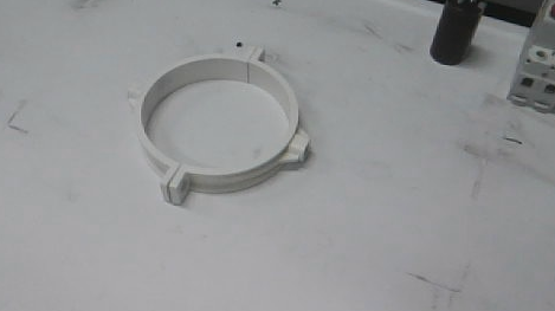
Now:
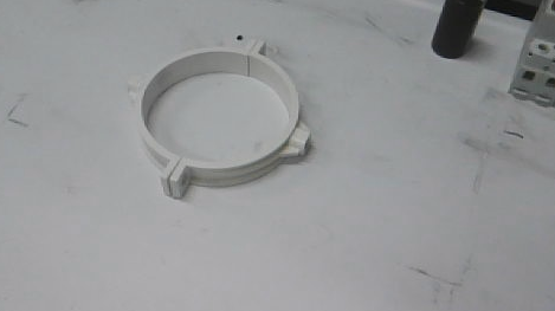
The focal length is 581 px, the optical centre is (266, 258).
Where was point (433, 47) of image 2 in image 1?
[432, 54]
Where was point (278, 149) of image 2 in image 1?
[278, 156]
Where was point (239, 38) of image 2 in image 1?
[239, 45]
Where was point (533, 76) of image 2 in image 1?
[531, 82]
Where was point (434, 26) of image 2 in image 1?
[433, 33]
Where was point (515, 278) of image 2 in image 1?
[514, 284]
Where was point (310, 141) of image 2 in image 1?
[309, 147]
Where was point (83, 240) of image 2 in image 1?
[82, 246]
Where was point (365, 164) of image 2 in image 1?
[364, 171]
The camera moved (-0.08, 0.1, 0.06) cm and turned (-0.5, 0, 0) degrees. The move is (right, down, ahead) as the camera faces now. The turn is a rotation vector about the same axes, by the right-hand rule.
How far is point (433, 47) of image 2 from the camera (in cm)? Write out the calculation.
Same point in image 1: (432, 54)
Lens distortion: small
With the camera's turn undone = (432, 54) rotated by (0.5, 0, 0) degrees = (433, 48)
Disparity in y = 48 − 47 = 1 px, too small to triangulate
Depth by eye ≈ 48.9 cm
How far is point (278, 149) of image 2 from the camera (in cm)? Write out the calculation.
Same point in image 1: (278, 156)
Lens distortion: small
With the camera's turn undone = (278, 156) rotated by (0.5, 0, 0) degrees = (278, 151)
Disparity in y = 151 − 149 = 2 px, too small to triangulate
Depth by eye ≈ 41.5 cm
